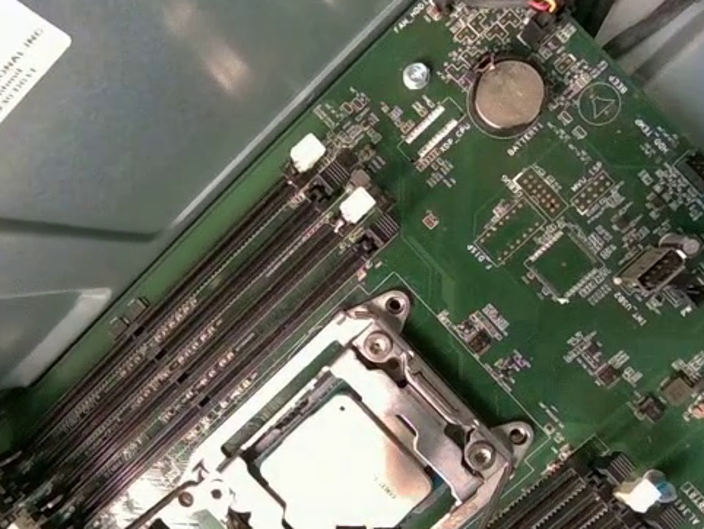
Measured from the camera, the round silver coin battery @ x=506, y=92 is 17.2 cm away.
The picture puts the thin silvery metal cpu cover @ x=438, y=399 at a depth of 17.3 cm.
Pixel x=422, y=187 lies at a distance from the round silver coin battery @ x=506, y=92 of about 3.6 cm.
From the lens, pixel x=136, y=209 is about 14.6 cm away.
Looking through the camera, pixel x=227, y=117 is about 14.6 cm away.
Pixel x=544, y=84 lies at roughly 17.4 cm from the camera.
